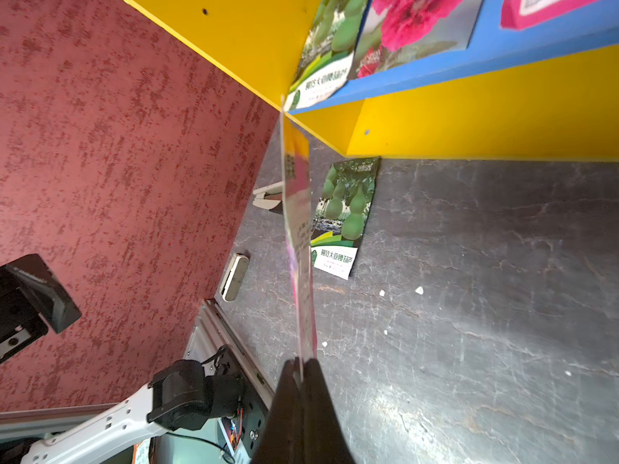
Question: Is it the surface at x=317, y=248 or the surface at x=335, y=369 that's closer to the camera?
Answer: surface at x=335, y=369

Question: how far between the gourd seed bag at x=349, y=201 and the surface at x=335, y=369
[cm] Round it. Number only.
Answer: 23

Question: how far is it the surface at x=235, y=383 to the surface at x=317, y=248
[cm] Round it. Number only.
Answer: 28

Question: Which one's nearer, the surface at x=192, y=434 or the gourd seed bag at x=349, y=201?
Answer: gourd seed bag at x=349, y=201

Question: The surface at x=235, y=383 is how far from the camera (cm)? Round it. Number only.
Answer: 48

Question: how far the surface at x=380, y=318 from the surface at x=192, y=434
[cm] Round it. Number only.
Answer: 50

Question: which one closer to camera, the surface at x=278, y=421 or the surface at x=380, y=318?
Answer: surface at x=278, y=421

